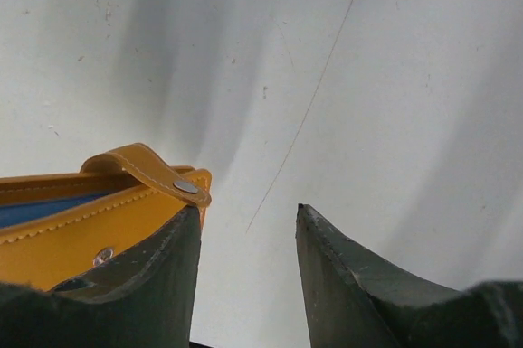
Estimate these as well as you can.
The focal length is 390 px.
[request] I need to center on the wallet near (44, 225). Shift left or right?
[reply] left
